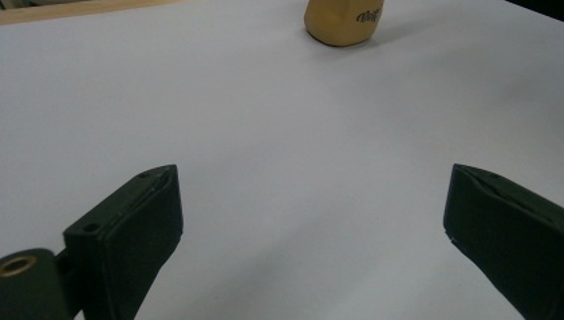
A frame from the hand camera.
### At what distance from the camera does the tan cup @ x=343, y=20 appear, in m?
The tan cup @ x=343, y=20 sits about 0.296 m away.

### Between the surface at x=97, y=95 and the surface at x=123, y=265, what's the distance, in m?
Around 0.209 m, point to point.

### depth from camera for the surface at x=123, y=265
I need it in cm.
About 6.4 cm from the camera.

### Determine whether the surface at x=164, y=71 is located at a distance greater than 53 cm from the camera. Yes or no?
No.

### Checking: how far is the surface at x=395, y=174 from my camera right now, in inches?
8.0 in, roughly.

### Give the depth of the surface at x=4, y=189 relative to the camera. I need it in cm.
The camera is 16.3 cm from the surface at x=4, y=189.

